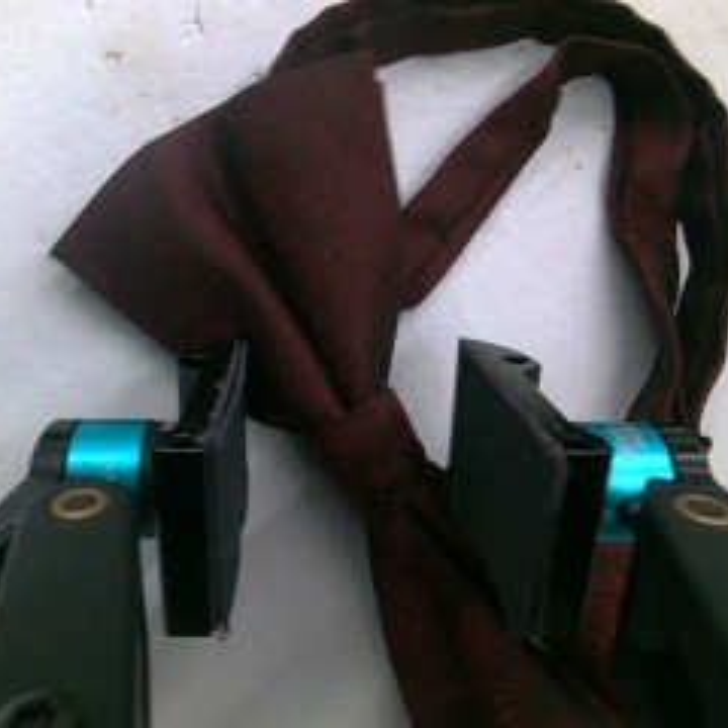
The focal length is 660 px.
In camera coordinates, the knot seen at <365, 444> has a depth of 0.094 meters.
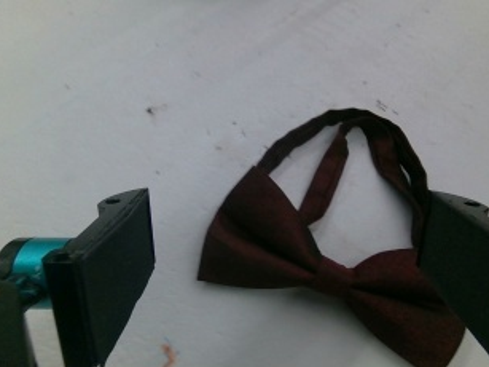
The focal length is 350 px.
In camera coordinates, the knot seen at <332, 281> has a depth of 0.153 meters.
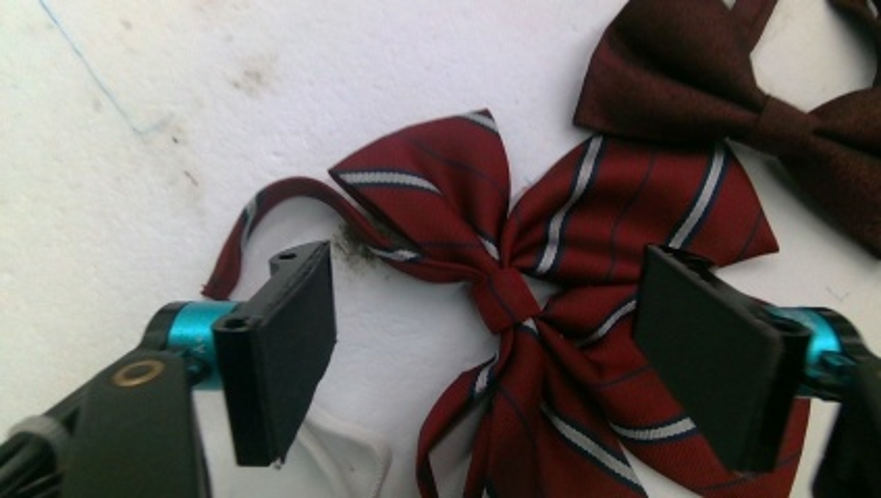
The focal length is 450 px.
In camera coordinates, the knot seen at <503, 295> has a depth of 0.128 meters.
